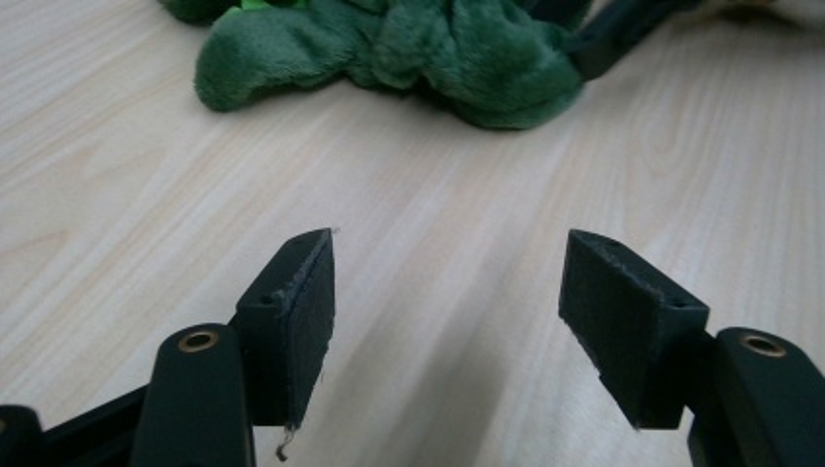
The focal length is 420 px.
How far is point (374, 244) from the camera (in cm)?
14.4
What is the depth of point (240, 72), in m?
0.15
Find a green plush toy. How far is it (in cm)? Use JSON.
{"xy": [466, 45], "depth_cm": 15.4}
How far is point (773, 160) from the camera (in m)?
0.18
